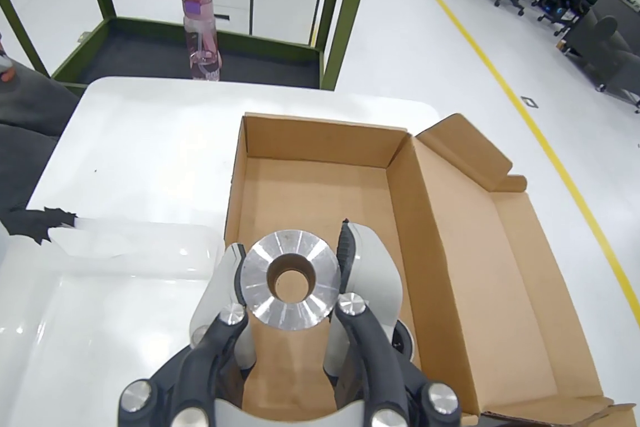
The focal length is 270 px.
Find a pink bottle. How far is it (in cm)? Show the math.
Location: (202, 34)
Edges: (185, 34), (217, 30)
Size in pixels = √((217 - 185)² + (34 - 30)²) = 32 px
Real size ≈ 7.7 cm
Depth = focal length × real size / size in pixels = 270 × 7.7 / 32 = 65.0 cm
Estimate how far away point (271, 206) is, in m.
0.343
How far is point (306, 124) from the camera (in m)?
0.329
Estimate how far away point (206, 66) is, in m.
0.687
